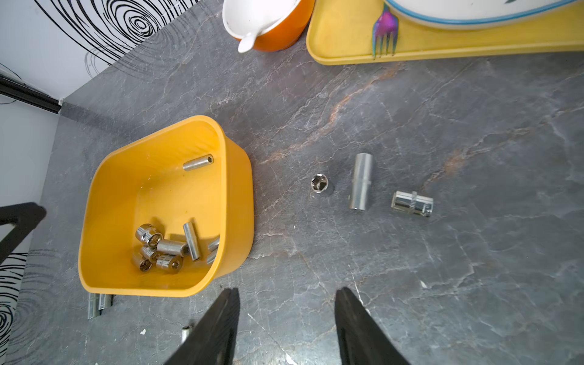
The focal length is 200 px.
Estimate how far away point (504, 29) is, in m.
0.16
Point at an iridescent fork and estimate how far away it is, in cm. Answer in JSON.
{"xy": [384, 31], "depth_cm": 20.6}
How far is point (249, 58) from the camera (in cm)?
29.3
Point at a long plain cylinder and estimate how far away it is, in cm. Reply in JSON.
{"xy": [361, 182], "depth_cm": 18.0}
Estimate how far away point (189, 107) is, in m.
0.33
